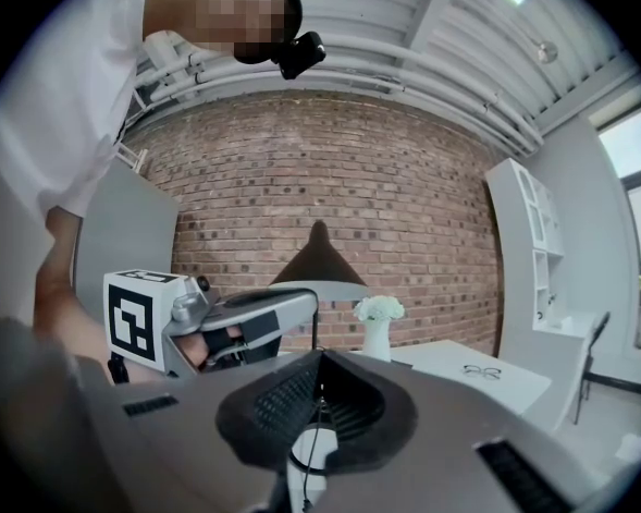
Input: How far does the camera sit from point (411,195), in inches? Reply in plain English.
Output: From the viewpoint of this photo, point (411,195) is 34.7 inches away.
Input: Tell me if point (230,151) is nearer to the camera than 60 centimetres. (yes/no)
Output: No.
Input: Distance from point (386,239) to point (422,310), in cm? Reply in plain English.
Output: Point (386,239) lies at a distance from point (422,310) of about 44.6 centimetres.
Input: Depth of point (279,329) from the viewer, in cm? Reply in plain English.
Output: Relative to the camera, point (279,329) sits at a depth of 12.8 centimetres.
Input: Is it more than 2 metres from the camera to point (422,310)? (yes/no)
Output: No.
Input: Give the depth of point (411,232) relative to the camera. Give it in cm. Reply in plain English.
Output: In camera coordinates, point (411,232) has a depth of 84.5 centimetres.
